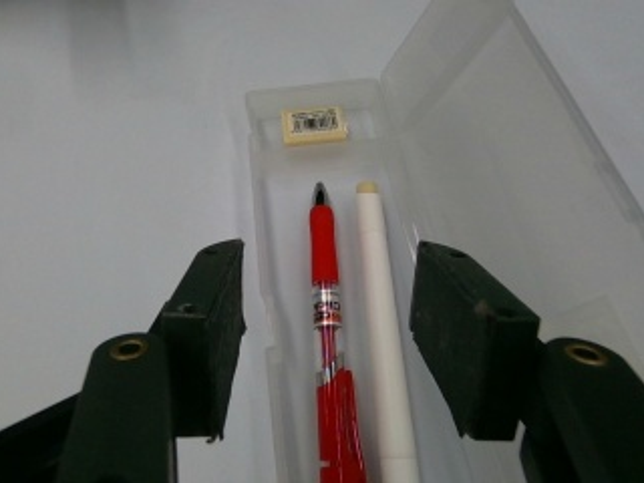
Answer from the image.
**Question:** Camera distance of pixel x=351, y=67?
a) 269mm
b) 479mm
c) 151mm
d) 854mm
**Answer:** a) 269mm

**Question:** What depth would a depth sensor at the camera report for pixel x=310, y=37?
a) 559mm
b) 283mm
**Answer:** b) 283mm

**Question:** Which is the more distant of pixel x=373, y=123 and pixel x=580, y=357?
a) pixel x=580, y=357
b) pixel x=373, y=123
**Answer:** b) pixel x=373, y=123

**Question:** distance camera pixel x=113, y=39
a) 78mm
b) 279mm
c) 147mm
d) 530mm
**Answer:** b) 279mm

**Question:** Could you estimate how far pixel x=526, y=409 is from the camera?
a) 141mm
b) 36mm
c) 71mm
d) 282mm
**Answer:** c) 71mm

